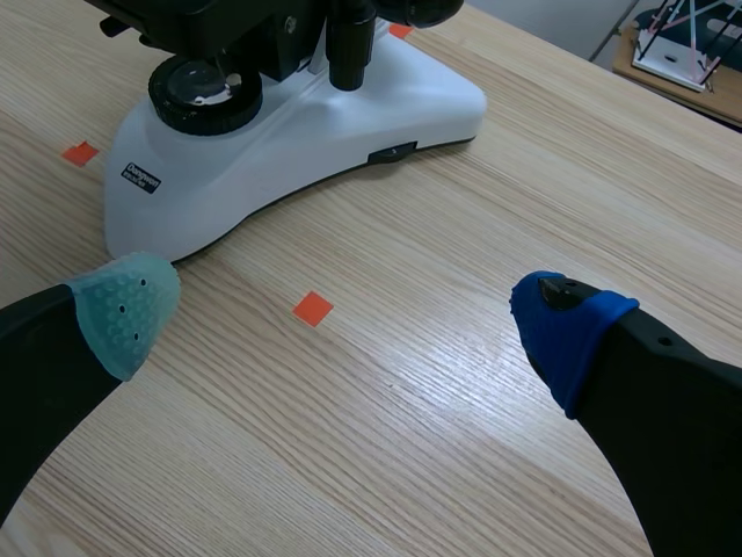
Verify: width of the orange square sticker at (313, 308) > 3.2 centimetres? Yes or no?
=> No.
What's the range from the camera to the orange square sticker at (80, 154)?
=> It's roughly 33.2 centimetres from the lens.
